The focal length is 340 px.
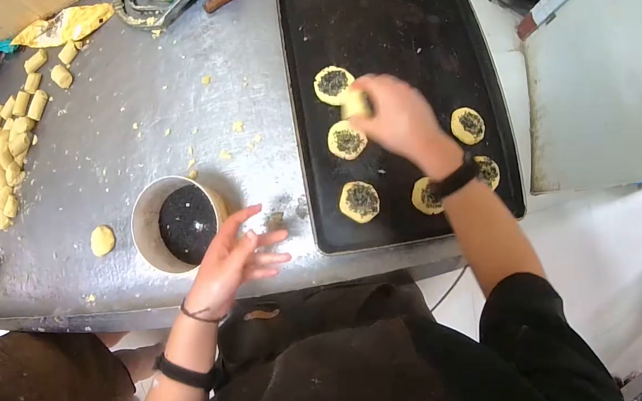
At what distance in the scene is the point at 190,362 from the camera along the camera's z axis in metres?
0.354

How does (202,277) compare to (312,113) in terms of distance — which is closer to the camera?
(202,277)

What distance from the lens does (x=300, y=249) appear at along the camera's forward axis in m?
0.588

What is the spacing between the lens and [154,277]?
0.589 metres

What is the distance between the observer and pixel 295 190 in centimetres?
59.2

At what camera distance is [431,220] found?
57.6 cm

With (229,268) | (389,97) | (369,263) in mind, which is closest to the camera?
(229,268)

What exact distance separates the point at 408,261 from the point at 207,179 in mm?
380

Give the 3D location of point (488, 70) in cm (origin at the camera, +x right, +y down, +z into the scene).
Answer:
(33.5, -25.8, 59.2)

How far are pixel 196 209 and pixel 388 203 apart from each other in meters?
0.333

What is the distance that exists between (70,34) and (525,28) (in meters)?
1.889

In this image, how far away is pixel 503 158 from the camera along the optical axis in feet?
1.926

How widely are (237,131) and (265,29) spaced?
21.9 cm

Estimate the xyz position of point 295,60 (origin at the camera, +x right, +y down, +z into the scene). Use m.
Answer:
(-0.045, -0.261, 0.600)

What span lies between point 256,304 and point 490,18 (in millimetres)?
1762

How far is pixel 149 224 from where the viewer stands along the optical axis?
21.16 inches

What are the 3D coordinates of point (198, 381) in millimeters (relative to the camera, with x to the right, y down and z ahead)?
(-148, 222, 358)

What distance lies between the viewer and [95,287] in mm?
588

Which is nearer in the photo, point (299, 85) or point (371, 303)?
point (371, 303)

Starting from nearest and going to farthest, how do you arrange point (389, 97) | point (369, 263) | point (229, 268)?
point (229, 268) → point (389, 97) → point (369, 263)

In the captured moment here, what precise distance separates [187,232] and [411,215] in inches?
15.40

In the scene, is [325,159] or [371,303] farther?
[325,159]

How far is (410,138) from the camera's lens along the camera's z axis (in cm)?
38.9
